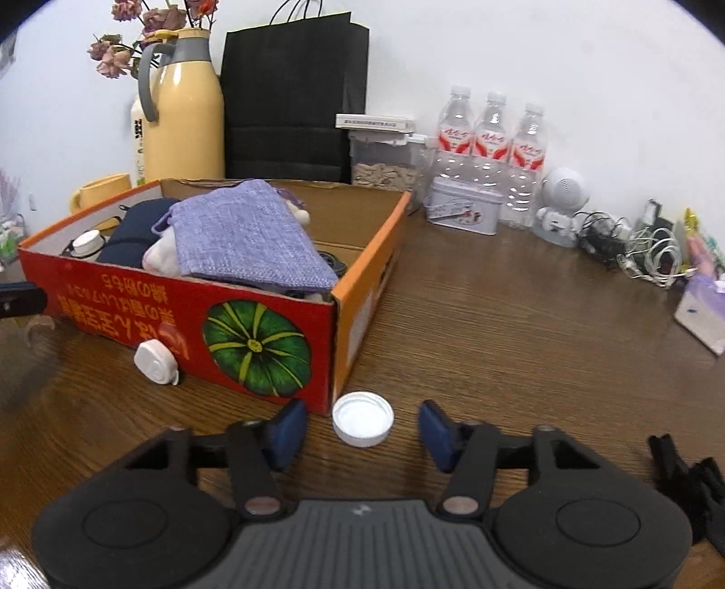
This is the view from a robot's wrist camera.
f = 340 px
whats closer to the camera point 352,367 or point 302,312 point 302,312
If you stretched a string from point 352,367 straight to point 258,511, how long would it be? 14.8 centimeters
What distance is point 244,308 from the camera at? 13.8 centimeters
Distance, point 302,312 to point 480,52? 57.7 centimeters
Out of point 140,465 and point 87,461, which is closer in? point 140,465
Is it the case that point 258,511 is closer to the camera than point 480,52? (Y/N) Y
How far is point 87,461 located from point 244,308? 12.3 centimeters
